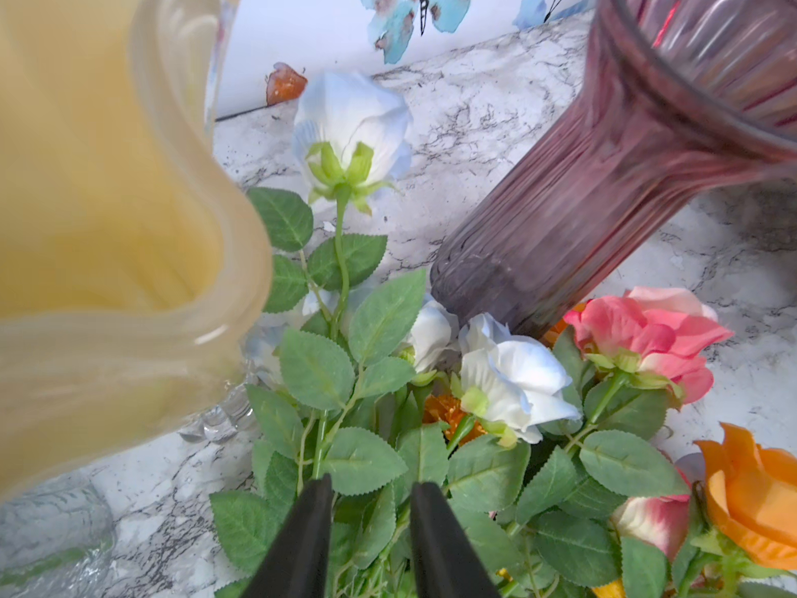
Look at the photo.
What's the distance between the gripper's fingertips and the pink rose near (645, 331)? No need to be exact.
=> roughly 197 mm
